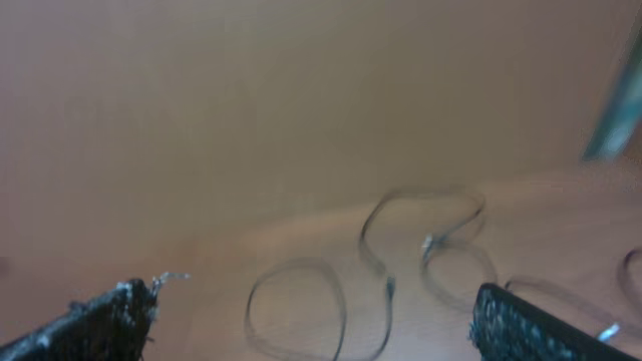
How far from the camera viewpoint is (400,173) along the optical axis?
0.716 meters

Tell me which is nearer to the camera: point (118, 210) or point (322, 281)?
point (322, 281)

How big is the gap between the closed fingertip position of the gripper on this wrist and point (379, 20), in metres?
0.520

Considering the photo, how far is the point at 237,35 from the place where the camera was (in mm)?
526

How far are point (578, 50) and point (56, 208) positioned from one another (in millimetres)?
1114

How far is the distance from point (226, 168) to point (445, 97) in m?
0.462

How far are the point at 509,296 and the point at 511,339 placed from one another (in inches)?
0.40

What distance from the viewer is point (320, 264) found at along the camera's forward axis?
70.7 centimetres

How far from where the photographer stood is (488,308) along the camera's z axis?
0.089 m

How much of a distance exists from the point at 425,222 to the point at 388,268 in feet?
0.467

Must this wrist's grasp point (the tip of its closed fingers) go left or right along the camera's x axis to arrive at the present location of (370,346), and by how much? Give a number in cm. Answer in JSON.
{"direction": "right", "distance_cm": 9.0}

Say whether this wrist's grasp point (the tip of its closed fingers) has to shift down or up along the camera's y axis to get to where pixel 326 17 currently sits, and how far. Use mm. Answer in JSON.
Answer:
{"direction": "up", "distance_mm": 290}

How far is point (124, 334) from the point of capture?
81 mm

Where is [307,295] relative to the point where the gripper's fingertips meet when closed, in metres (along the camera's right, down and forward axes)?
(-0.021, 0.201, 0.563)

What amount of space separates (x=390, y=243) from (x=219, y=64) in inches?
19.28

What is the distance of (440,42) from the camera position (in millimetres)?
541

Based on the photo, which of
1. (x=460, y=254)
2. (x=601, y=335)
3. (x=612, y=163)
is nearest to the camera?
(x=601, y=335)

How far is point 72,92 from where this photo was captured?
0.579m

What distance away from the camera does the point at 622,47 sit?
0.553 metres

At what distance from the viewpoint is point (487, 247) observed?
638 millimetres

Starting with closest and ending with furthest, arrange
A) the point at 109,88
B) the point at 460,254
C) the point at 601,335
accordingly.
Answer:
the point at 601,335, the point at 109,88, the point at 460,254

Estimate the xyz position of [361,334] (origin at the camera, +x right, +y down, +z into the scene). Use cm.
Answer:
(7.7, 27.5, 57.2)

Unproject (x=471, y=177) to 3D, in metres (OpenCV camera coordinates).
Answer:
(0.347, -0.002, 0.730)

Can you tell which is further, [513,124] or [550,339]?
[513,124]

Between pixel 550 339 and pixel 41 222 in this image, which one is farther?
pixel 41 222

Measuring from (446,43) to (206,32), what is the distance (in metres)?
0.397

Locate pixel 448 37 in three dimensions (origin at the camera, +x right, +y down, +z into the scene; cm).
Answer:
(21.7, -23.4, 53.5)
